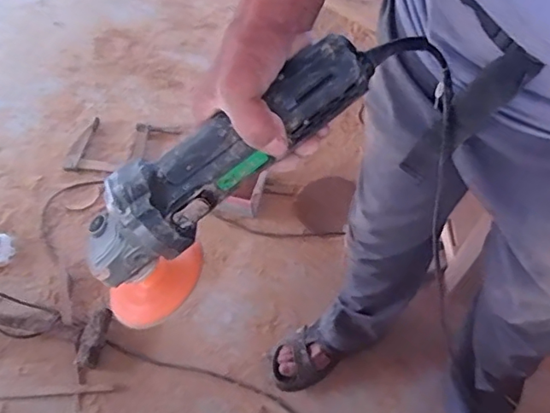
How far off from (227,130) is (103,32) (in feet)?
4.74

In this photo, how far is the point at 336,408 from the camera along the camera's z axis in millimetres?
1104

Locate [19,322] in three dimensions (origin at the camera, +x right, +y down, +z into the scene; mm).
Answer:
(-563, 255, 1166)

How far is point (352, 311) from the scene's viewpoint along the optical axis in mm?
1029

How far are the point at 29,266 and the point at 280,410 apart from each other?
2.209 ft

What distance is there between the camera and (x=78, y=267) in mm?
1241

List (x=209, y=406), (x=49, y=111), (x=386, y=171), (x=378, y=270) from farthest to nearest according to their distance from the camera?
(x=49, y=111), (x=209, y=406), (x=378, y=270), (x=386, y=171)

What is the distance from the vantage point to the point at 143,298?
0.45 m

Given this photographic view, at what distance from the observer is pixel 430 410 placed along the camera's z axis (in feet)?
3.57

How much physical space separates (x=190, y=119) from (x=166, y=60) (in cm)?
23.4

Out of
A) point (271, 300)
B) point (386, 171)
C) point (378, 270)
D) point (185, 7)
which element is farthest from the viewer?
point (185, 7)

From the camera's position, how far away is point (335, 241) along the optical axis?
127.4 cm

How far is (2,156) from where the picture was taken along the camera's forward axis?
140.2 cm

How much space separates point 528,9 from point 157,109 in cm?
129.7

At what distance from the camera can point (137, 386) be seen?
1.12 meters

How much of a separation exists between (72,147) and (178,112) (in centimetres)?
29.9

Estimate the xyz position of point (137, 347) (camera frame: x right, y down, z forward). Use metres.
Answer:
(-0.300, 0.310, 1.161)

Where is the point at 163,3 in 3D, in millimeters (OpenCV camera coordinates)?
(-357, -651, 1700)

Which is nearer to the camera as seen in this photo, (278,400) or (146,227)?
(146,227)

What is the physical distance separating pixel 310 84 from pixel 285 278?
898mm

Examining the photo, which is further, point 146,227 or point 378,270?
point 378,270

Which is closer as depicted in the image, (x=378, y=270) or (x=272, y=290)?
(x=378, y=270)

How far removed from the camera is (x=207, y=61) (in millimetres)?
1582
